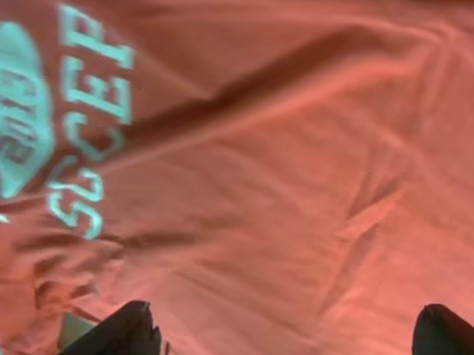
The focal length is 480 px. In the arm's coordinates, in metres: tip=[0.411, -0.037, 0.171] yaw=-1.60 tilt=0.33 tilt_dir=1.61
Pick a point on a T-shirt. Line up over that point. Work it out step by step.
T-shirt: pixel (299, 113)
Spot straight below the gripper: (398, 80)
Error right in the image ~ -0.054 m
Error up in the image ~ -0.026 m
Image right, in the arm's axes = (cos(yaw), sin(yaw)) = (cos(-1.60), sin(-1.60)) = (-0.029, -1.000)
Image up, in the arm's axes = (-sin(yaw), cos(yaw)) = (1.000, -0.029)
Move = error right * image right + error up * image up = -0.054 * (-0.029, -1.000) + (-0.026) * (1.000, -0.029) = (-0.024, 0.055) m
New position = tip + move = (0.411, -0.037) + (-0.024, 0.055) = (0.387, 0.018) m
Distance to move = sqrt((-0.024)**2 + 0.055**2) = 0.060 m
Lined up already (within 0.02 m)? 0.060 >= 0.02, so no
